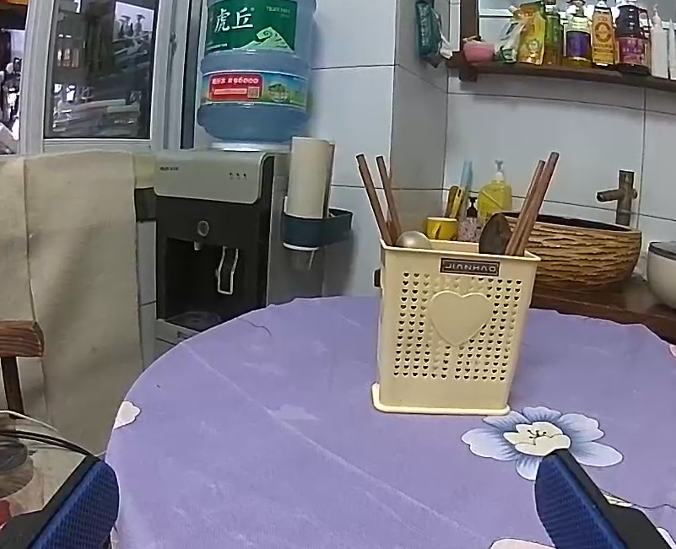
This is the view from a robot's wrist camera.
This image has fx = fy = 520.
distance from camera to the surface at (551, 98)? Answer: 1331 mm
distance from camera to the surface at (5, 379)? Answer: 581 mm
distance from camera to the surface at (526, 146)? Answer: 1391 mm
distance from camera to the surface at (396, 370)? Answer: 461 mm
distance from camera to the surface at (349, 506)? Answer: 323 mm
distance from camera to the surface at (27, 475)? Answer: 458 mm
